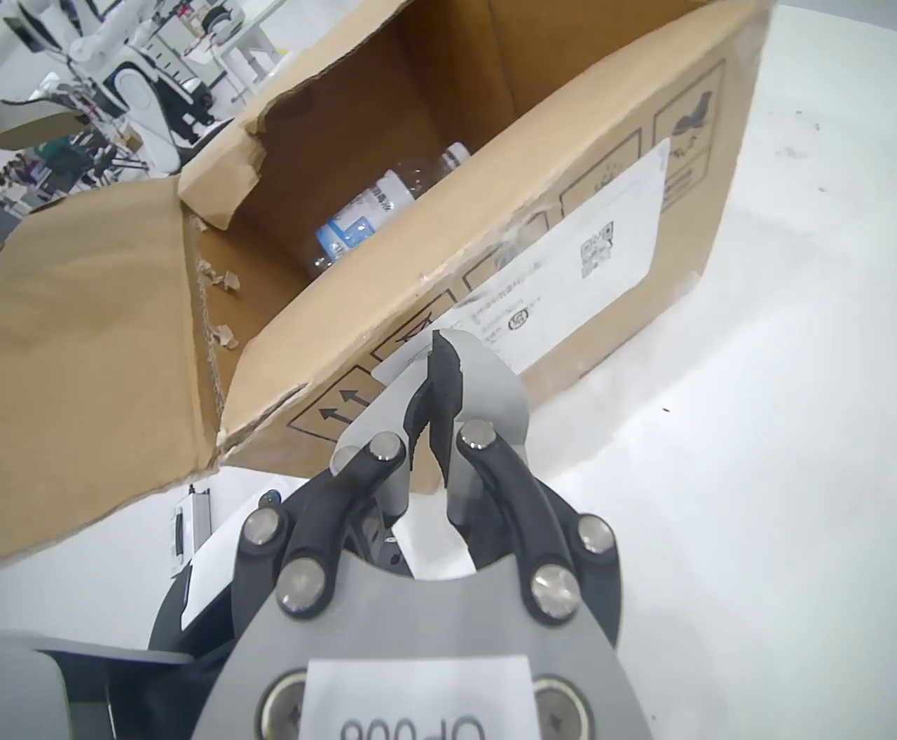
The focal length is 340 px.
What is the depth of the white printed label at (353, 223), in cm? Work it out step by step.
Real span ≈ 9.1 cm
Endpoints: (323, 248), (404, 183)
Span in the image = sqrt((404 - 323)^2 + (248 - 183)^2) = 104 px
Distance = focal length * real span / span in the image = 340 * 9.1 / 104 = 29.8 cm
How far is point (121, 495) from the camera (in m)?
0.110
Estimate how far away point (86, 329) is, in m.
0.152
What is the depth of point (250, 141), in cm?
19.2
